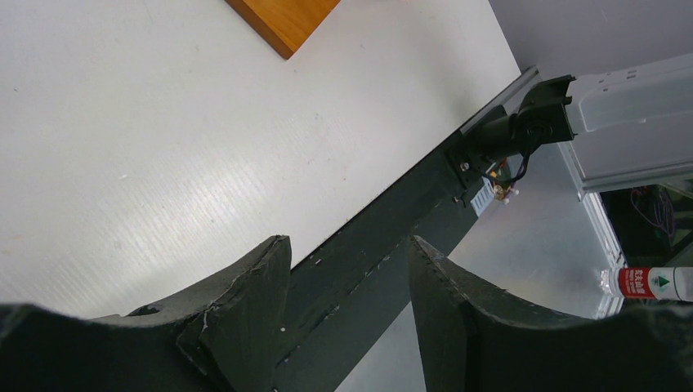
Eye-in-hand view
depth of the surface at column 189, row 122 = 32 cm
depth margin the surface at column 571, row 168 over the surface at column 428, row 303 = 67 cm
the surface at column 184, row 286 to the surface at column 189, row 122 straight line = 15 cm
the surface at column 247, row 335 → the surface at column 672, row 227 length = 291 cm
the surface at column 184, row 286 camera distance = 30 cm
